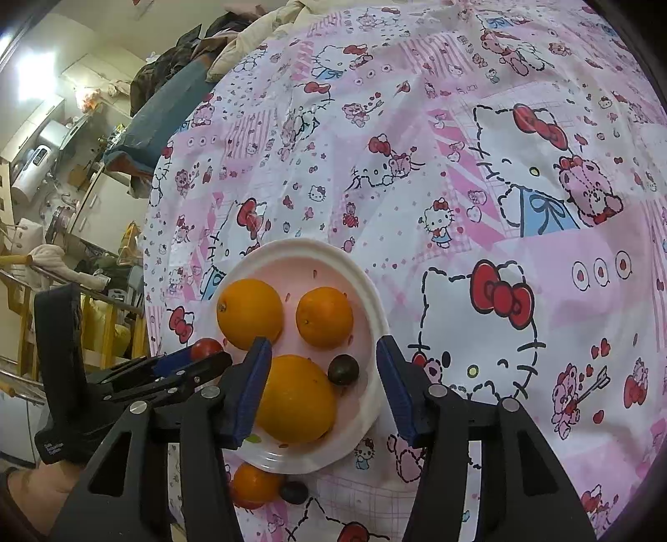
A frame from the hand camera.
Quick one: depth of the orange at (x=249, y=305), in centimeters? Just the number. 19.6
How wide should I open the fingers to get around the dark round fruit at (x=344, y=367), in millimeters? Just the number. 22
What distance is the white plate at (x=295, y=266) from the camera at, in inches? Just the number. 8.9
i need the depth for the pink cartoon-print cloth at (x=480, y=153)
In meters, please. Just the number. 0.160
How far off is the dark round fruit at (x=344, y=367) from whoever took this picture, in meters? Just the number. 0.169
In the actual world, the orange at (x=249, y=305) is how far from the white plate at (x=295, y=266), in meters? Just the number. 0.056
